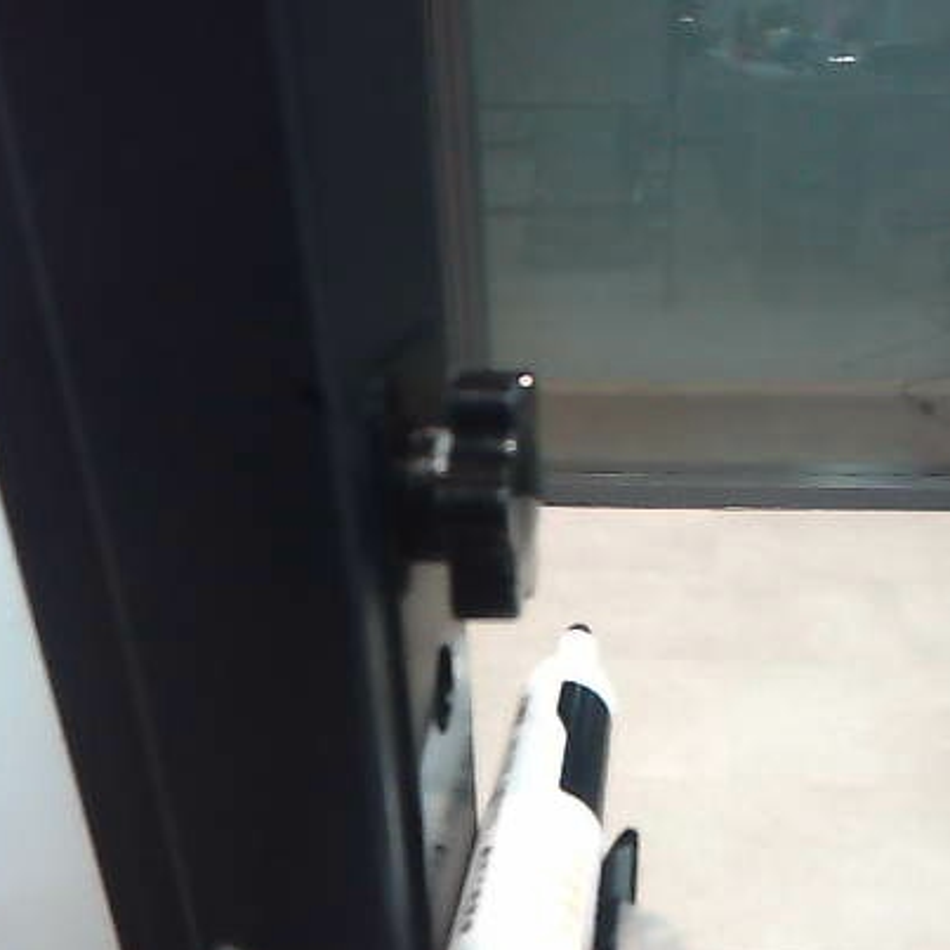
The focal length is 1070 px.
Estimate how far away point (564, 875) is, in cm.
12.0
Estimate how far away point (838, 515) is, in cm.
217.7
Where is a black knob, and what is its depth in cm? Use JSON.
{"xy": [475, 465], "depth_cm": 9.6}
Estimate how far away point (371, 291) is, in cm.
8.7
